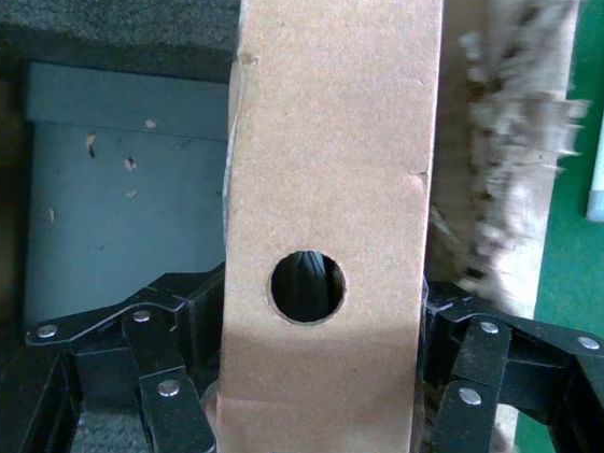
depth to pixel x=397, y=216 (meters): 0.121
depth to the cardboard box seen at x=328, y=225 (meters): 0.121
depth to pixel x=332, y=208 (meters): 0.121
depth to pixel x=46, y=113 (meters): 0.311
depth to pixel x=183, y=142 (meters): 0.331
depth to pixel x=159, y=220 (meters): 0.340
